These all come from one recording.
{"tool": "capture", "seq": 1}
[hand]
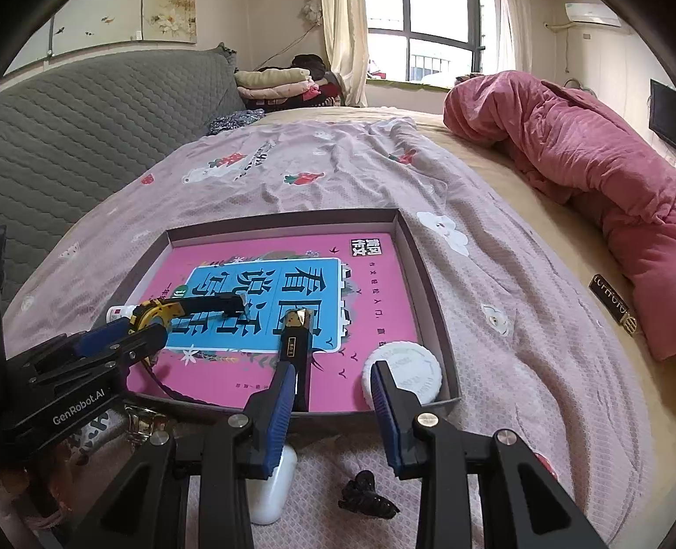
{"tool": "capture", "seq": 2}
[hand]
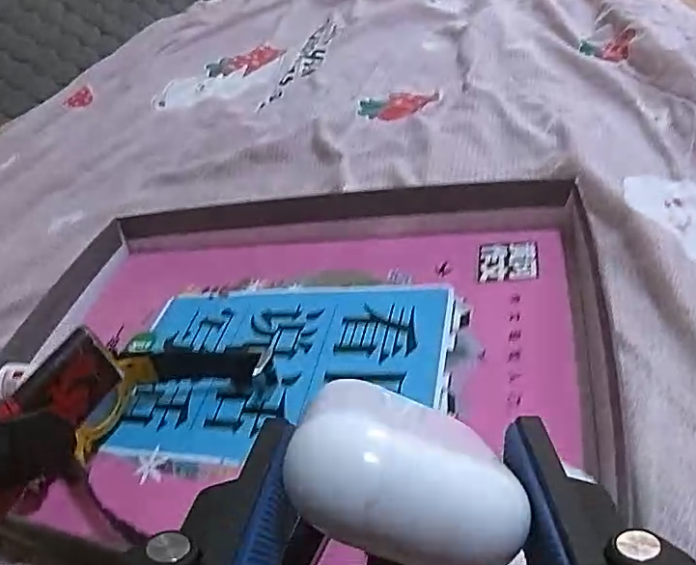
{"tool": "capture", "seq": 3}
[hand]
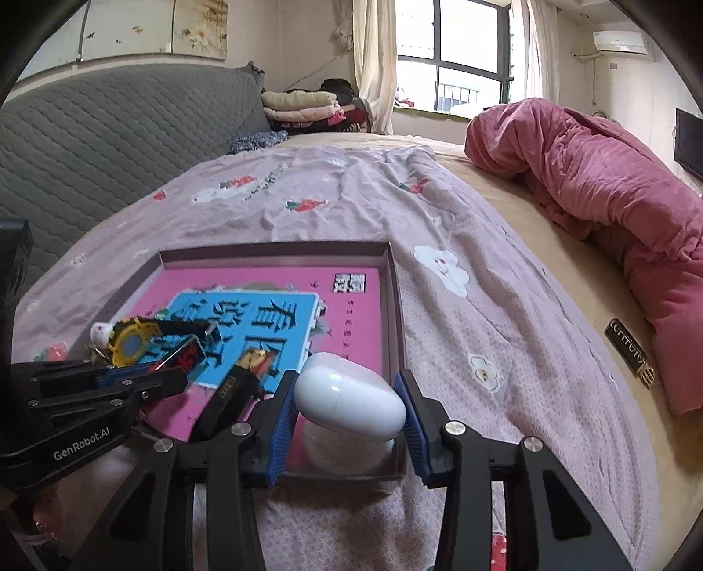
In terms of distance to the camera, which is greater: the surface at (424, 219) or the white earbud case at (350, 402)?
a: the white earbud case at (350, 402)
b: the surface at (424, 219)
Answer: b
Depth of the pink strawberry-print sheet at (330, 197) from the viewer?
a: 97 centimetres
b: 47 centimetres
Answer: b
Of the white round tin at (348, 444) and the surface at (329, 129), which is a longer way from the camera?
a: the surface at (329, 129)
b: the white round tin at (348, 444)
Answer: a
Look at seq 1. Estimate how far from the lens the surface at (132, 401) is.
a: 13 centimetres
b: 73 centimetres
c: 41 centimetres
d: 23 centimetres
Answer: a
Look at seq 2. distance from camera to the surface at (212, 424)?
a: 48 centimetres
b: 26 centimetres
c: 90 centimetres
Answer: b
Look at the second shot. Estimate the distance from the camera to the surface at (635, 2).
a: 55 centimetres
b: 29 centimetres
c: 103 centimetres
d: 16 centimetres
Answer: a
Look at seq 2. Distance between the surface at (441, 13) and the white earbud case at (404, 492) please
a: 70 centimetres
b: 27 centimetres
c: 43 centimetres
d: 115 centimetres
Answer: a
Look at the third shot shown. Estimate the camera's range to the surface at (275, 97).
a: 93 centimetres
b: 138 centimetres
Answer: b
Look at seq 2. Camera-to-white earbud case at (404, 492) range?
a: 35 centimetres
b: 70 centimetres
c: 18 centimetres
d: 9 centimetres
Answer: d
